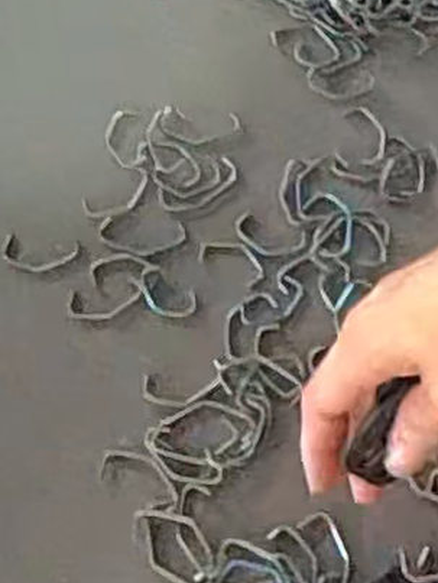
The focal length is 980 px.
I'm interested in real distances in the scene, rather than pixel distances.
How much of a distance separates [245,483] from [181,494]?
0.027 m

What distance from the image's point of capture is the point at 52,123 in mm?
484

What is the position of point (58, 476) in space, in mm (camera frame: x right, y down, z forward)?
(-68, 78, 428)

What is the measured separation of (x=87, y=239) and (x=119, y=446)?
0.096m

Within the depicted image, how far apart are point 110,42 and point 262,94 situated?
8.5cm

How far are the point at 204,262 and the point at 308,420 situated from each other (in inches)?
4.49

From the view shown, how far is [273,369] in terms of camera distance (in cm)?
43.4

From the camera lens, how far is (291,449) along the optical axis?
0.422 m

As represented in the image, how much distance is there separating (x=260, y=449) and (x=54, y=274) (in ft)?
0.407

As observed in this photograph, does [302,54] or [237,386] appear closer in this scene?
[237,386]

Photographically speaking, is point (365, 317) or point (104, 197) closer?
point (365, 317)

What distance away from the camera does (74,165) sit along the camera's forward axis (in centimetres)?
47.1

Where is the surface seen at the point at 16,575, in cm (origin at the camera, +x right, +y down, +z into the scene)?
(-8.3, 11.6, 41.8)

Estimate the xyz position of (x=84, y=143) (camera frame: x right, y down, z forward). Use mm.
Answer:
(-65, -72, 475)

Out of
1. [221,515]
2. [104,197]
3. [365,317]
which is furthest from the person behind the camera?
[104,197]

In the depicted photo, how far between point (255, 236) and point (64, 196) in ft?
0.304

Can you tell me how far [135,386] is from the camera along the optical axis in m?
0.436

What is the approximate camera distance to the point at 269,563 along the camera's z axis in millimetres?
410

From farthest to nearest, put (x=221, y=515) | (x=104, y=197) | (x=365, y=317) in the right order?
(x=104, y=197)
(x=221, y=515)
(x=365, y=317)

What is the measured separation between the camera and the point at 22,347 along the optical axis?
0.445 m

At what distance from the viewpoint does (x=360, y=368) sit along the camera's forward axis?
34.1cm

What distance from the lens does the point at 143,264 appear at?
455mm

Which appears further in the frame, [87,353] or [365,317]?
[87,353]
